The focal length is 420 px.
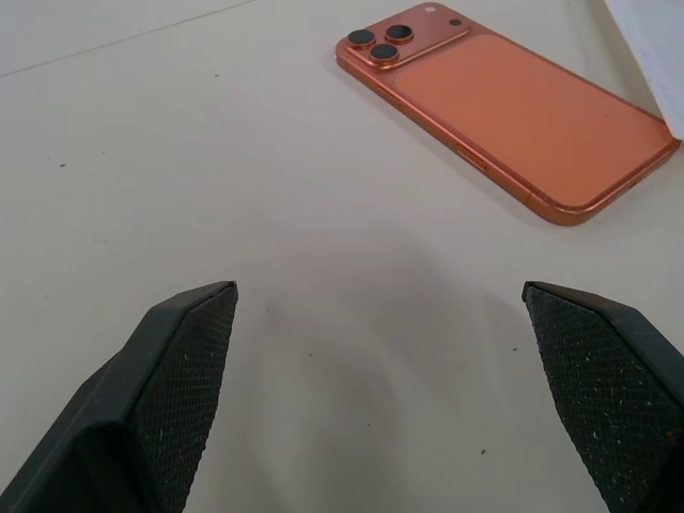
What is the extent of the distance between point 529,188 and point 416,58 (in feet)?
0.321

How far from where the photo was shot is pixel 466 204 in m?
0.159

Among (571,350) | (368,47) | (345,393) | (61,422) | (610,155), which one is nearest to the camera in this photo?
(61,422)

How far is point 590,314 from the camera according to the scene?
0.076 m

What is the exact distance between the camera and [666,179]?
0.161 m

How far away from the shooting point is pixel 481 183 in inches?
6.48

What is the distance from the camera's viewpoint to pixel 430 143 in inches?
7.10

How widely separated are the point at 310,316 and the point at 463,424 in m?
0.053

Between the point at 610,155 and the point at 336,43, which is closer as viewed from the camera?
the point at 610,155

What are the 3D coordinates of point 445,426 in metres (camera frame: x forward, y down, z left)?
(0.111, 0.044, -0.027)

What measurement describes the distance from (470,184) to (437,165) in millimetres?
16

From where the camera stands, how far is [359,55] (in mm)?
207

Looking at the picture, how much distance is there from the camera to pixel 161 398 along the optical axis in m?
0.062

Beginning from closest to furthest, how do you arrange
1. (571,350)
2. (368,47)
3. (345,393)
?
(571,350) → (345,393) → (368,47)

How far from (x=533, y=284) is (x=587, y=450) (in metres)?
0.037

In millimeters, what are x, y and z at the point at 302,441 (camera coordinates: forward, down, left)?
(111, 48, 10)

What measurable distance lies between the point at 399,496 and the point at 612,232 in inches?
4.58

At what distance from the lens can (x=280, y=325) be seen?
13.0 centimetres

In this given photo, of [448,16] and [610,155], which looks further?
[448,16]

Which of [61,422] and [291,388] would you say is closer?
[61,422]

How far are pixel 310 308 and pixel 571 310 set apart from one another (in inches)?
2.97

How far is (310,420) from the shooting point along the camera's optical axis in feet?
0.375

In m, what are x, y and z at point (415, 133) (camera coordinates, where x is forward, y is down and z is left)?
(0.186, -0.056, -0.032)
